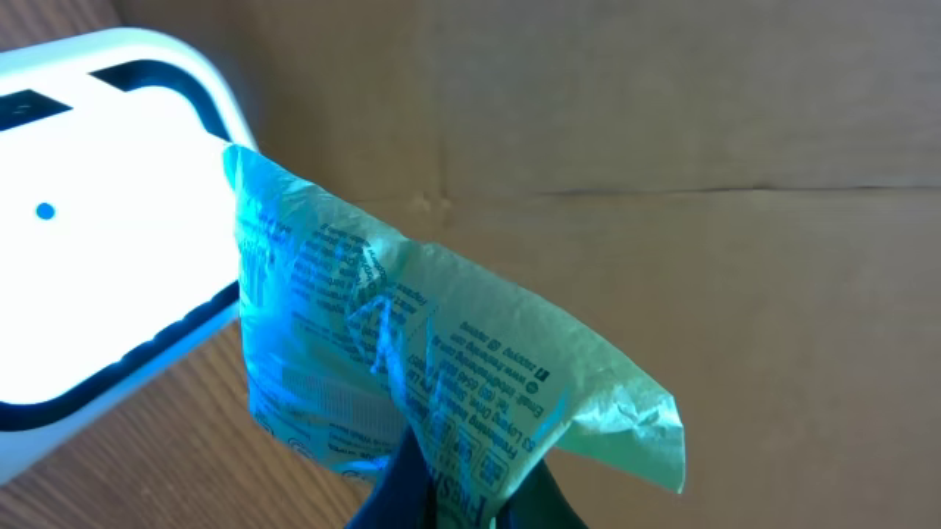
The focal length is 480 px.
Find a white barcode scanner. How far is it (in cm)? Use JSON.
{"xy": [122, 119], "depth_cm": 11.6}
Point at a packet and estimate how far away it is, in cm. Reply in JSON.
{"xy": [397, 340], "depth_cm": 8.4}
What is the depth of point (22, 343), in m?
0.110
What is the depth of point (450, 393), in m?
0.077
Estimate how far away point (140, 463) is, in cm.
20.6
